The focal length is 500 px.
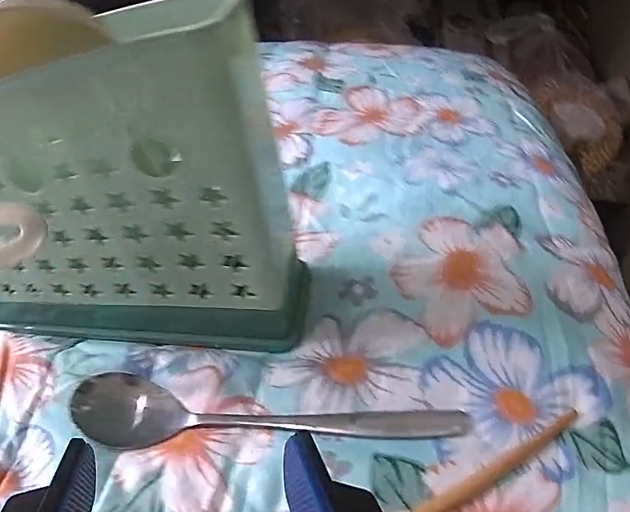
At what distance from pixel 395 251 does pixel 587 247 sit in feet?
0.408

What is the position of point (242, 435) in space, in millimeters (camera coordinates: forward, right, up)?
(204, -30, -77)

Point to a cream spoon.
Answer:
(21, 34)

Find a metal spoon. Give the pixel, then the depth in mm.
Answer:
(241, 421), 208 mm

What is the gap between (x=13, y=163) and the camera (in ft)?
0.534

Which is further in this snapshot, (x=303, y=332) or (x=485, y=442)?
(x=303, y=332)

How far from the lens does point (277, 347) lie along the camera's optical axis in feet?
0.748

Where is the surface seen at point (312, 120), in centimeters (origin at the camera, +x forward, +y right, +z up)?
(36.2, 0.1, 9.9)

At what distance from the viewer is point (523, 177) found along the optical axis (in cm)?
31.4

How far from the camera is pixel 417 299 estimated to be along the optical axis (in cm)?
24.6

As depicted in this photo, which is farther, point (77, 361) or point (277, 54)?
point (277, 54)

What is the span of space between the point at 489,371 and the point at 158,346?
160 millimetres

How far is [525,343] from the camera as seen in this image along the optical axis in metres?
0.220

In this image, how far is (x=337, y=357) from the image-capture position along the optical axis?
9.08 inches

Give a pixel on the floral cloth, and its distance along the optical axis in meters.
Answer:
[477,295], 0.241 meters

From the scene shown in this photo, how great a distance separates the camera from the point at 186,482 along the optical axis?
18.8cm

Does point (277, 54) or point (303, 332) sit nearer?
point (303, 332)

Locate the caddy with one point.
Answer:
(111, 213)

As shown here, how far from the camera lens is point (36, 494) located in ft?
0.253

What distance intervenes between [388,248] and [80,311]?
16.4 cm

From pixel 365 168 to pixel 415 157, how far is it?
0.119 ft
